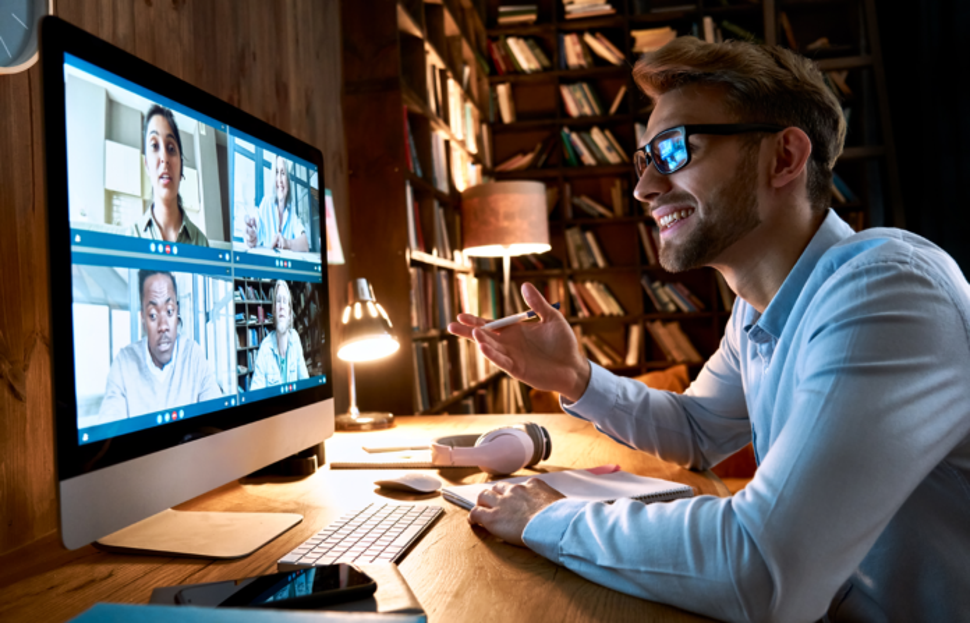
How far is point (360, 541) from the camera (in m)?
0.781
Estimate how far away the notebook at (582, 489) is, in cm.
99.9
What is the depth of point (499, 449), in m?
1.162
